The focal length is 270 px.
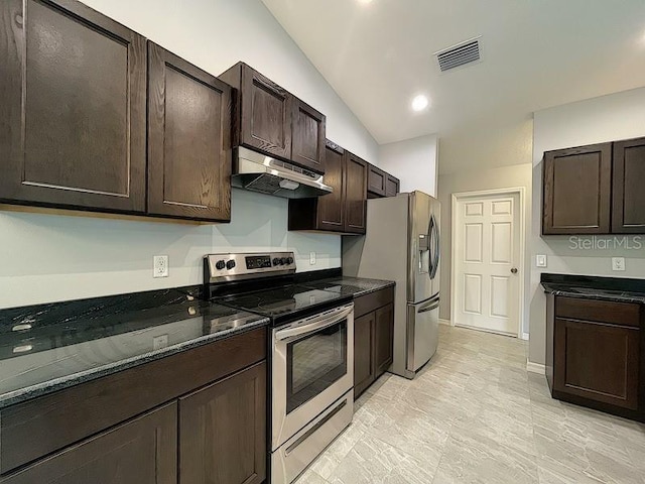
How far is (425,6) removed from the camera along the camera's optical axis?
2072 millimetres

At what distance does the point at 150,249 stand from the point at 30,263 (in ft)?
1.56

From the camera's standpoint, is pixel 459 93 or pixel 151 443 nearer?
pixel 151 443

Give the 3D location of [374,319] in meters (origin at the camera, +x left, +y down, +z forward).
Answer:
(-0.47, 0.69, 2.44)

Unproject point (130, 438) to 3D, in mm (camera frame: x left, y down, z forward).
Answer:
(650, 664, 920)

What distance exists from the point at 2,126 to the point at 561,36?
11.4 ft

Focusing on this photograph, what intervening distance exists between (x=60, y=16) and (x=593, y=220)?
12.4ft

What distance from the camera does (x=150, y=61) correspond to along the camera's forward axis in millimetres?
1255

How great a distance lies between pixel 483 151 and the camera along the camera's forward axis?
150 inches

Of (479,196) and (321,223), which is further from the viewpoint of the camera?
(479,196)

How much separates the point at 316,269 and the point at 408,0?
2348mm

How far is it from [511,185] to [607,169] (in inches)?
64.9

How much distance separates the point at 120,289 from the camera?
1437mm

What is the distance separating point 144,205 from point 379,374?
2355 mm

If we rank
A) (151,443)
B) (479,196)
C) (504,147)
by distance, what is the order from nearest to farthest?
1. (151,443)
2. (504,147)
3. (479,196)

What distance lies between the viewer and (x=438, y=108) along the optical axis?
309 centimetres

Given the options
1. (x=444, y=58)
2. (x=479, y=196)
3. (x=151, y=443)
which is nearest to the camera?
(x=151, y=443)

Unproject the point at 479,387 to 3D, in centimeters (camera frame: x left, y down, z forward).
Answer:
(-148, 138, 257)

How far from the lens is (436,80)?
2758mm

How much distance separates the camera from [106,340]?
3.47ft

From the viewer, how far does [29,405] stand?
0.72 meters

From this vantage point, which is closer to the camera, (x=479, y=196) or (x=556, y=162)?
(x=556, y=162)

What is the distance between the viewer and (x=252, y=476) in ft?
4.39
